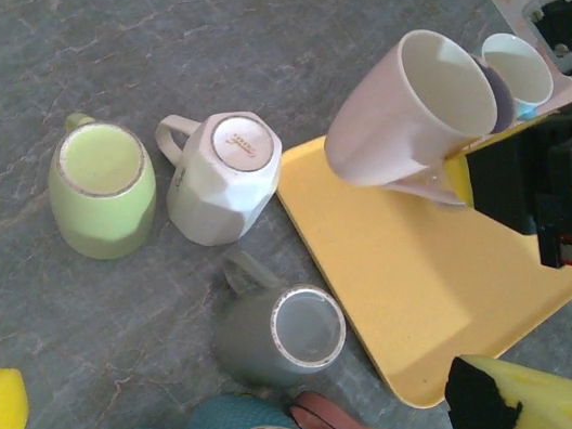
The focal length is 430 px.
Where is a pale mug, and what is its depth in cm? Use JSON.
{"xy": [418, 112], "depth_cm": 25.2}
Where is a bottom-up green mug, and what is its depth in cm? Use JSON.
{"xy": [102, 187], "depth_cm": 27.4}
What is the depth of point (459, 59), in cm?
28.9
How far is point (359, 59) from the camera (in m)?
0.514
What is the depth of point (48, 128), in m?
0.388
